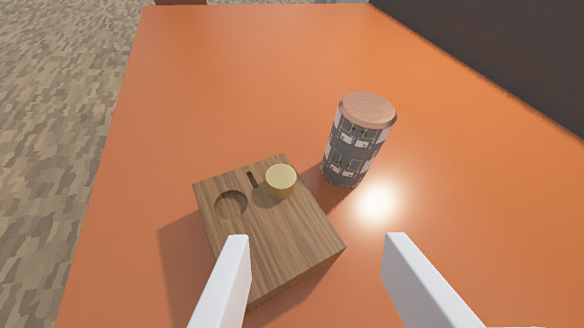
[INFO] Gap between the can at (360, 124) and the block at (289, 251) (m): 0.054 m
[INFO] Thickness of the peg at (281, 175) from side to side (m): 0.033 m
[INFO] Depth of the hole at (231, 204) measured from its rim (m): 0.009 m
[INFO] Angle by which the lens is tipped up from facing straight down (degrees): 39°
